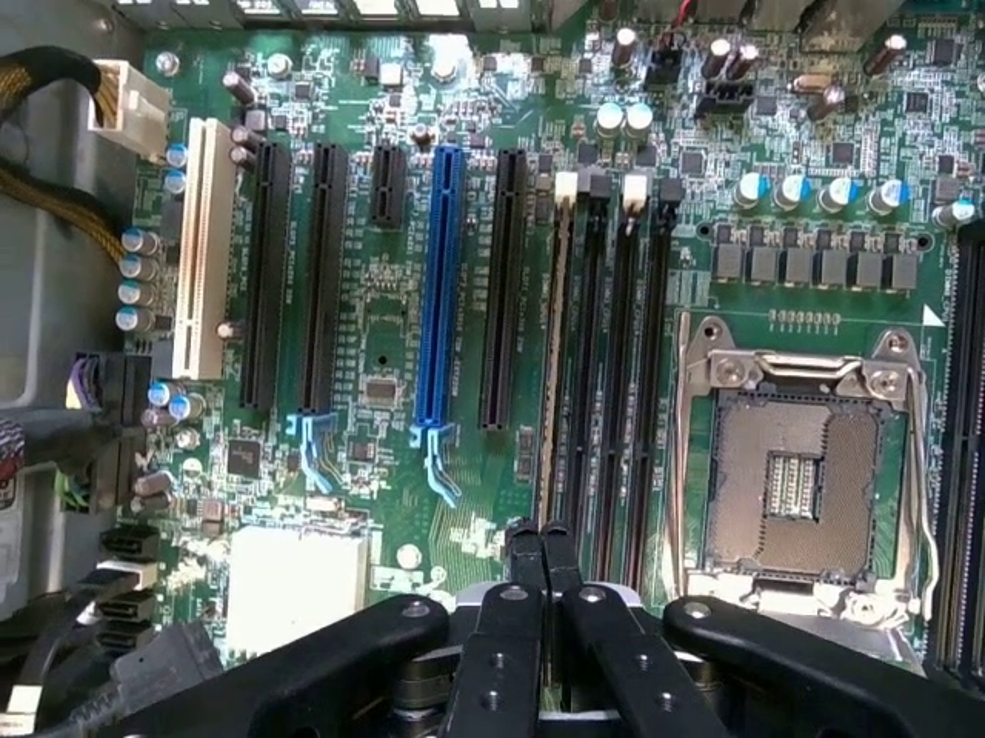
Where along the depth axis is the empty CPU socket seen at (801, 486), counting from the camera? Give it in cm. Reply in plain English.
The empty CPU socket seen at (801, 486) sits 19.1 cm from the camera.
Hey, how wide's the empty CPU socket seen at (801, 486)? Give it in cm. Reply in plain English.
The empty CPU socket seen at (801, 486) is roughly 4.8 cm across.
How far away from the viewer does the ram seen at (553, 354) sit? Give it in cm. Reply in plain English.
The range from the camera to the ram seen at (553, 354) is 19.8 cm.
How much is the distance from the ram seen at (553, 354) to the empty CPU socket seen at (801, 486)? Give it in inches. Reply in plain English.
The straight-line distance between the ram seen at (553, 354) and the empty CPU socket seen at (801, 486) is 3.5 in.
